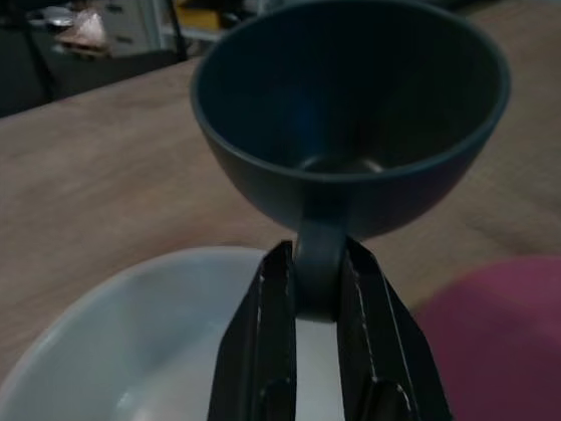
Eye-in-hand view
In three-dimensional space, how far apart are the spot at pixel (383,221) and the spot at pixel (393,28)? Use inches. Reply in plain English.

I'd say 2.9 inches.

How far is the spot at pixel (339,323) from me, looking through this camera? Use inches. Reply in plain English.

I'd say 3.7 inches.

Depth to the spot at pixel (481,82), please. Use inches. Reply in plain English.

4.4 inches or so.

Estimate depth: the spot at pixel (304,134). Use inches. Reply in plain English.

It's 6.6 inches away.

what is distance of the spot at pixel (393,28) to the camera
Use inches. Reply in plain English.

Looks like 5.5 inches.

